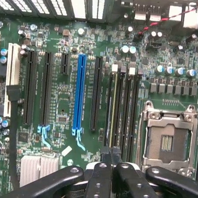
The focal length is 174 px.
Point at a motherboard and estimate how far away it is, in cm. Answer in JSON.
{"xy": [63, 101], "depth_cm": 21.7}
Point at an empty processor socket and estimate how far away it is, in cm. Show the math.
Pixel: (168, 141)
Opposite edges: (145, 134), (195, 138)
Apparent span = sqrt((195 - 145)**2 + (138 - 134)**2) = 50 px
Actual span ~ 6.6 cm
Distance = focal length * actual span / apparent span = 174 * 6.6 / 50 = 23.0 cm
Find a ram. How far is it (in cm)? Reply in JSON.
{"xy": [112, 110], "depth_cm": 21.7}
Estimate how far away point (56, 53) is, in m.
0.21
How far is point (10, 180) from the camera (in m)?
0.22
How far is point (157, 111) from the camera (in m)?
0.21
